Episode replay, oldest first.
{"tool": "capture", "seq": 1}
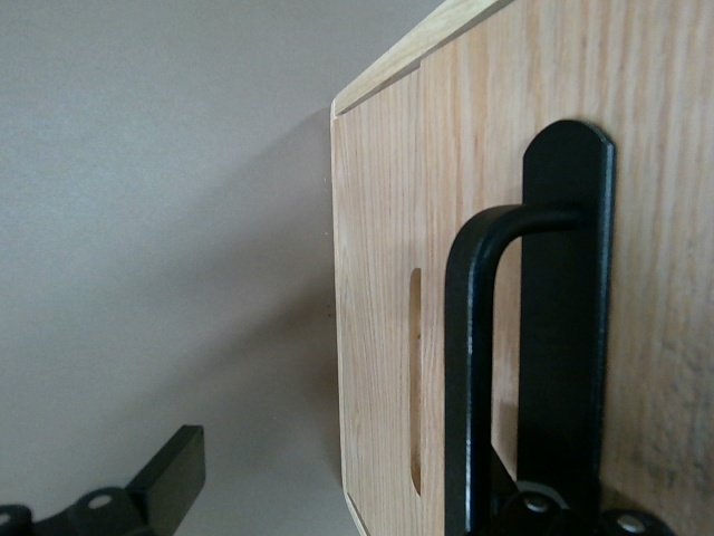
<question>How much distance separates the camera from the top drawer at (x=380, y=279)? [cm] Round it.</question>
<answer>~26 cm</answer>
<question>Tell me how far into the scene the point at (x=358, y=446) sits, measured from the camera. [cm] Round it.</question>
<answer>~33 cm</answer>
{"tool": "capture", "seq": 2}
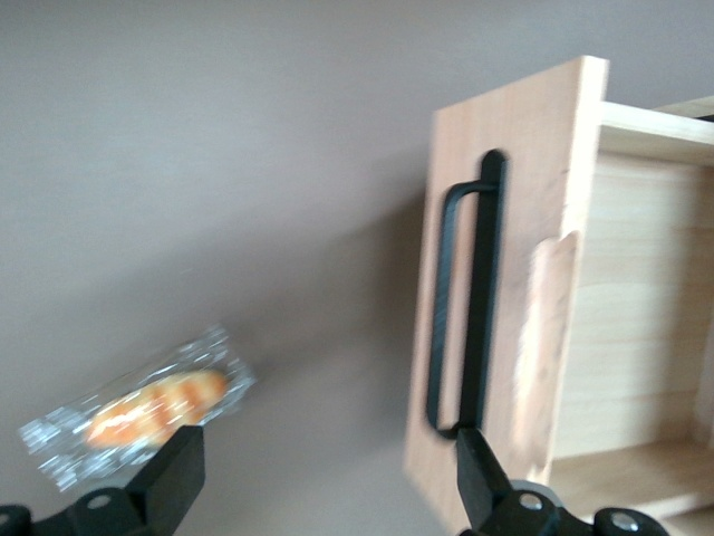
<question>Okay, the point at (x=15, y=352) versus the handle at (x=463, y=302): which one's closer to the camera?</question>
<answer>the handle at (x=463, y=302)</answer>
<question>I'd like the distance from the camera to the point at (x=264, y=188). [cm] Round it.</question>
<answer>~45 cm</answer>
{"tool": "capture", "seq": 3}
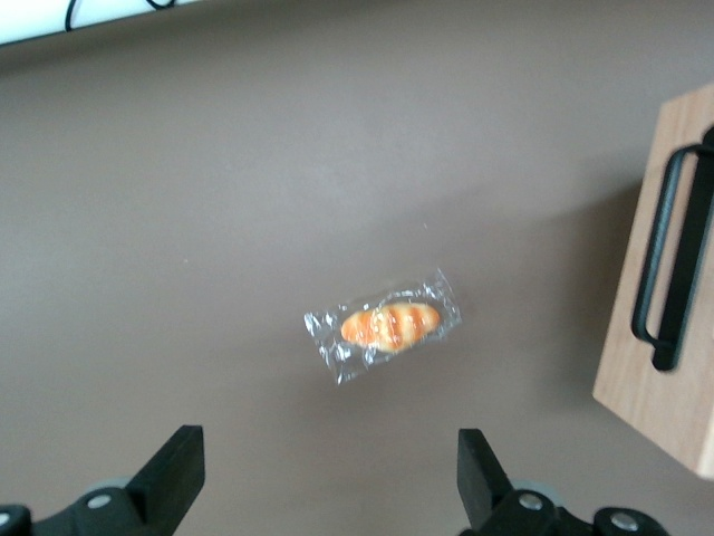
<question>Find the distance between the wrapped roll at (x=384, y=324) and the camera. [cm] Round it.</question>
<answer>~55 cm</answer>
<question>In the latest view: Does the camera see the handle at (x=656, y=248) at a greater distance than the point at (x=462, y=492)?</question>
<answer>yes</answer>
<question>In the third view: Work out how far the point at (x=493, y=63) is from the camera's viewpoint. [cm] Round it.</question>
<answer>~56 cm</answer>
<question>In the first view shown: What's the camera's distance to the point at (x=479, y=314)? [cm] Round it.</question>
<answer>~10 cm</answer>
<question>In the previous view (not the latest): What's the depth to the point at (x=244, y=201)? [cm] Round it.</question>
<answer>~44 cm</answer>
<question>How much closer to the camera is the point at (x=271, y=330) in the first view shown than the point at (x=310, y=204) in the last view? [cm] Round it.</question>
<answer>23 cm</answer>
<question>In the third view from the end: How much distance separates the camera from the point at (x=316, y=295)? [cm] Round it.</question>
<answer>~35 cm</answer>
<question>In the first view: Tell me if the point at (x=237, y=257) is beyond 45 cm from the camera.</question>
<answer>no</answer>
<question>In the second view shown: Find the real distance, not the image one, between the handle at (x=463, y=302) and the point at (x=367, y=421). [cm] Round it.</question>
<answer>~32 cm</answer>
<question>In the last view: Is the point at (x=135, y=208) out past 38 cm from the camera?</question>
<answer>yes</answer>
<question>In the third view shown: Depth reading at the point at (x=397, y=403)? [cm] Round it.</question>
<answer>~59 cm</answer>
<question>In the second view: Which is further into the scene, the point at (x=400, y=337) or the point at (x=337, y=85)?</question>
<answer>the point at (x=400, y=337)</answer>
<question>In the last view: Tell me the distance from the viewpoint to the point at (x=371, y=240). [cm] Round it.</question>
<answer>~58 cm</answer>
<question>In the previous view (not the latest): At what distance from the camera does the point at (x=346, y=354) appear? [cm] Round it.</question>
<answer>~51 cm</answer>
